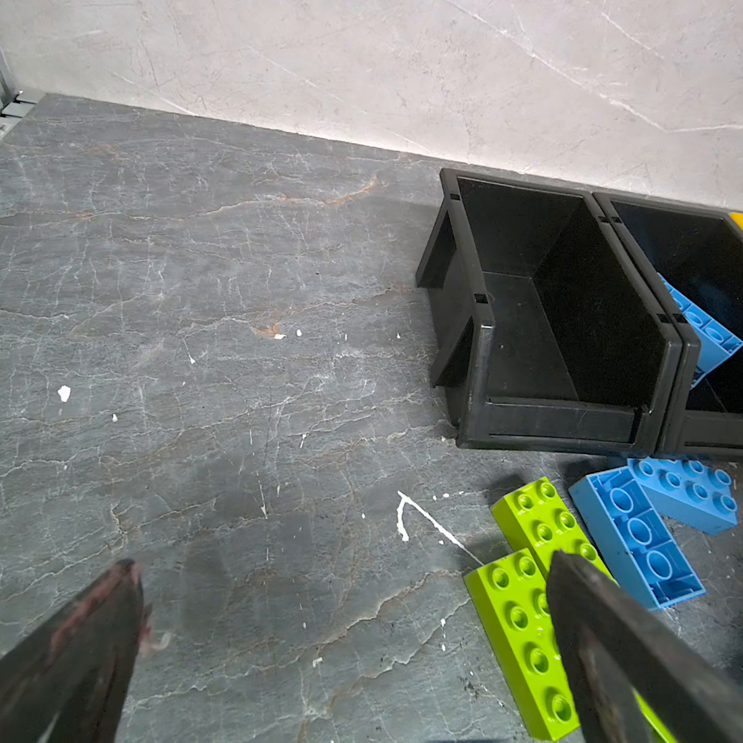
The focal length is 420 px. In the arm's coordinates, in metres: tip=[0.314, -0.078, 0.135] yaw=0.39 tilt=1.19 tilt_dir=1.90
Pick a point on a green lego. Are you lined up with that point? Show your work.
Green lego: pixel (515, 618)
Where the gripper would land if lowered vertically: (306, 668)
Offset right in the image ≈ 0.094 m
Offset up in the image ≈ 0.015 m
Image right, in the arm's axes = (cos(yaw), sin(yaw)) = (cos(0.39), sin(0.39)) = (0.925, 0.380)
Image up, in the arm's axes = (-sin(yaw), cos(yaw)) = (-0.380, 0.925)
Move = offset right · image right + offset up · image up = 0.094 · (0.925, 0.380) + 0.015 · (-0.380, 0.925) = (0.081, 0.050) m
Goal = tip + move = (0.314, -0.078) + (0.081, 0.050) = (0.395, -0.028) m
Distance to move = √(0.081² + 0.050²) = 0.095 m
Lined up (within 0.02 m)? 0.095 ≥ 0.02, so no
